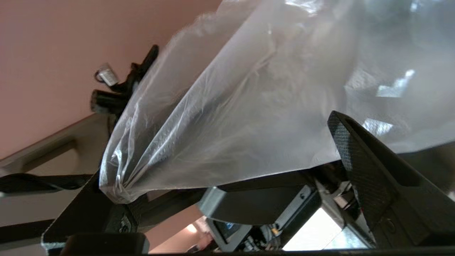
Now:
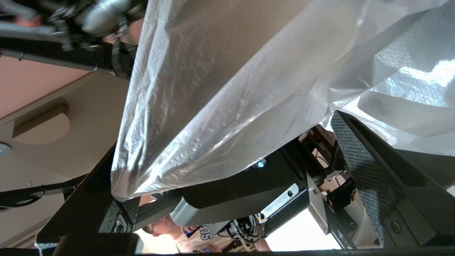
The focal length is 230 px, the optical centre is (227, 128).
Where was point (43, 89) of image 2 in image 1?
[57, 126]
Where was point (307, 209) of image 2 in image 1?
[320, 208]
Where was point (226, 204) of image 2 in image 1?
[248, 195]
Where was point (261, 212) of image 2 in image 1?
[276, 221]
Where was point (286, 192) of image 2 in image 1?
[298, 196]
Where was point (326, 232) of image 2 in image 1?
[342, 225]
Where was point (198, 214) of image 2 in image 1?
[224, 200]
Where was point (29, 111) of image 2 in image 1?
[39, 148]
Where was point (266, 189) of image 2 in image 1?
[280, 186]
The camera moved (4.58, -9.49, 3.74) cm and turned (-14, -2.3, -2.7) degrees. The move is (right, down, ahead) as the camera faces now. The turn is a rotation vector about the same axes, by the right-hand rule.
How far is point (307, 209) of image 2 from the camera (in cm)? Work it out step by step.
Same point in image 1: (320, 208)
Lens distortion: small
With the camera's turn undone = (320, 208) rotated by (14, 2.3, 2.7) degrees = (323, 154)
Shift in y = 154 - 209 = -55 px
Pixels from centre = 154 - 128 = 26 px
Depth = (focal length · move down - pixels from centre · move ahead) / shift = (230 · (-9.49) - 26 · 3.74) / (-55) = (-2182.7 - 97.24) / (-55) = -2279.94 / (-55) = 41.5 cm
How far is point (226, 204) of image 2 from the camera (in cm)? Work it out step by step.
Same point in image 1: (248, 195)
Lens distortion: small
With the camera's turn undone = (248, 195) rotated by (14, 2.3, 2.7) degrees = (255, 138)
Shift in y = 138 - 204 = -66 px
Pixels from centre = 138 - 128 = 10 px
Depth = (focal length · move down - pixels from centre · move ahead) / shift = (230 · (-9.49) - 10 · 3.74) / (-66) = (-2182.7 - 37.4) / (-66) = -2220.1 / (-66) = 33.6 cm
